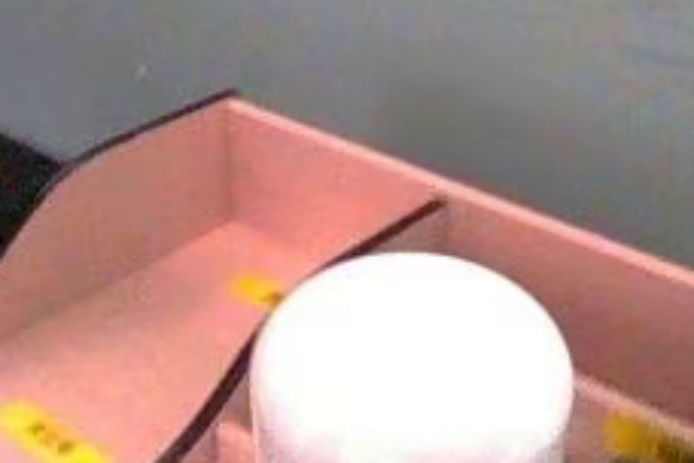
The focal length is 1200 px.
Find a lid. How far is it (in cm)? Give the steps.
Position in the image: (415, 379)
Edges: (257, 437), (561, 437)
Apparent span = 561 - 257 = 304 px
Real span ≈ 3.1 cm
Distance = focal length * real span / apparent span = 1200 * 3.1 / 304 = 12.2 cm
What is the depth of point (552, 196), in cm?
50.1
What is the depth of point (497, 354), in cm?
12.1
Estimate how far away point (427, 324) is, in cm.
12.6
